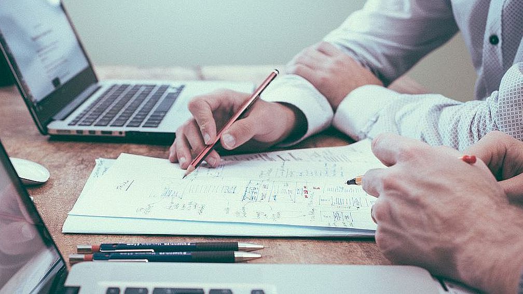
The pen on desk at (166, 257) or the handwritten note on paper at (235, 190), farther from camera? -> handwritten note on paper
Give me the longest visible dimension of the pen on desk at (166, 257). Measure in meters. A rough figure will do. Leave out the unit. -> 0.14
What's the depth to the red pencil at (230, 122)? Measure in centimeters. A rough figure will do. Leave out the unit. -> 59
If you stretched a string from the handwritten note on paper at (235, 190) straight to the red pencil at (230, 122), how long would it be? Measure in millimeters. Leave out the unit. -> 86
